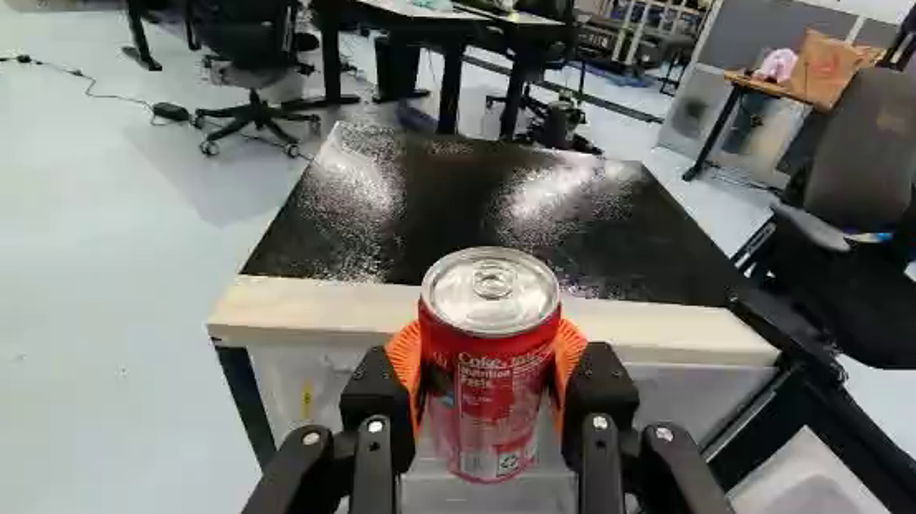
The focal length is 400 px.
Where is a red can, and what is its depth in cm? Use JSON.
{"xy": [490, 308], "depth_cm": 16.1}
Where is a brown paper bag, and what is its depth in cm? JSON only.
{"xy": [827, 63], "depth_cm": 215.0}
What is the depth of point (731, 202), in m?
2.717
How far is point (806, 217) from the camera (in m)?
1.034
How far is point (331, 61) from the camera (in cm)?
267.1
